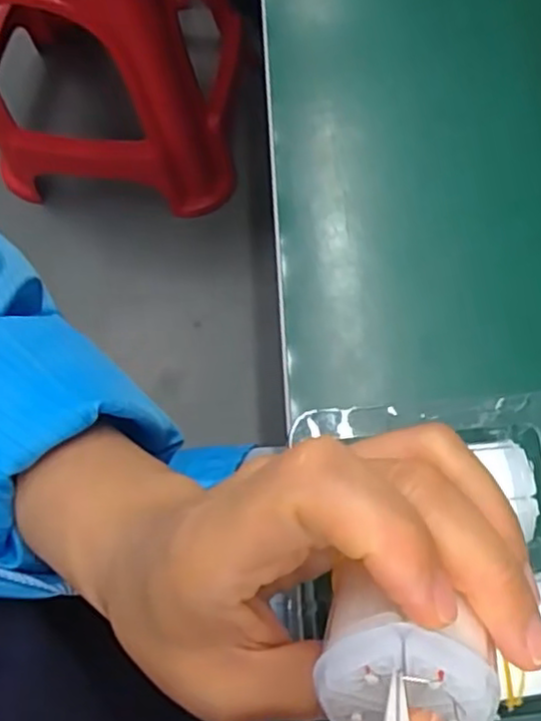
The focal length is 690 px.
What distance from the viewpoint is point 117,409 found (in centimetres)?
27.5

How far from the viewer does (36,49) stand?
106.6 centimetres

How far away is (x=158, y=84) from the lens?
844 millimetres

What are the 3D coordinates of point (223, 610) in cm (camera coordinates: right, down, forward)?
(-0.9, 5.9, 16.3)

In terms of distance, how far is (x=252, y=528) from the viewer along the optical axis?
0.14 metres

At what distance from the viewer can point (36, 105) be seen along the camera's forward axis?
3.865 ft

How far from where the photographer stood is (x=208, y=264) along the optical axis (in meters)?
1.07

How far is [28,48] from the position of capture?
1.07m

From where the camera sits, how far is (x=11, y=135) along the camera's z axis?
3.010 ft

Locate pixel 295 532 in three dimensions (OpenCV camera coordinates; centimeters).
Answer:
(0.7, 3.6, 14.3)

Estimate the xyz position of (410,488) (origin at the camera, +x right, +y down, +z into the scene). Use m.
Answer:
(0.032, 0.028, 0.146)

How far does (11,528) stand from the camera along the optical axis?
10.13 inches
